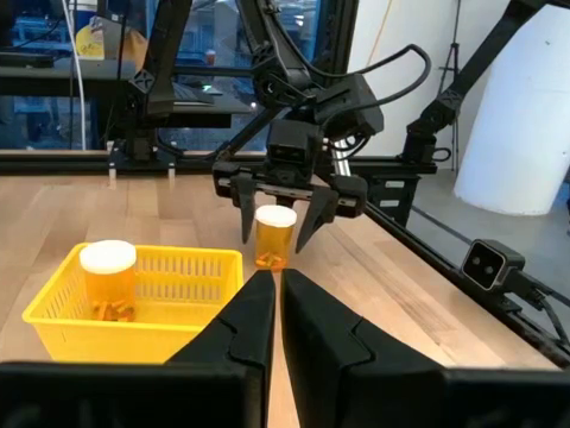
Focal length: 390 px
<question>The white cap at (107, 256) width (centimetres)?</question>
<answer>4.4 centimeters</answer>
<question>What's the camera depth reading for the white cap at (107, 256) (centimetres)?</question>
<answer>31.5 centimeters</answer>
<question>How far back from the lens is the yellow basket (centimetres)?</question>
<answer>36.3 centimeters</answer>
